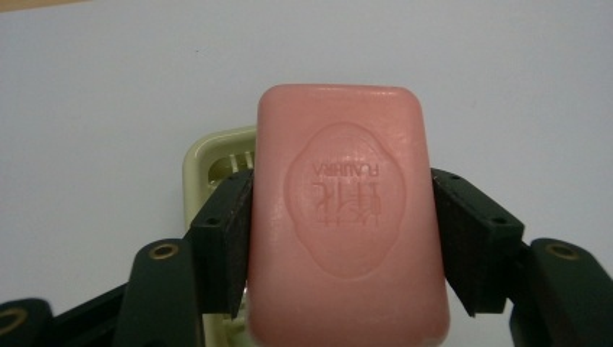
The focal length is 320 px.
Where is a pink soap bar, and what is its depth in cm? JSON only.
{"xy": [346, 281], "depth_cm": 7.5}
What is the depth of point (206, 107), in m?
0.221
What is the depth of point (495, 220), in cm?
7.0
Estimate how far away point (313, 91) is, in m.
0.092
